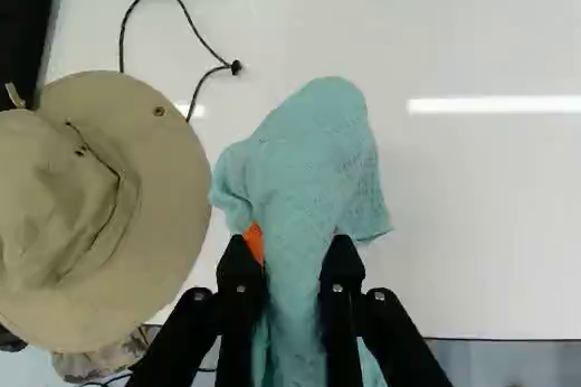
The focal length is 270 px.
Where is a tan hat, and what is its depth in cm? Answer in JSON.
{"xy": [69, 207], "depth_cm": 23.6}
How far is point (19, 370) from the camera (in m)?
1.13
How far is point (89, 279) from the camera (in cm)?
27.7
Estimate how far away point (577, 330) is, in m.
0.24
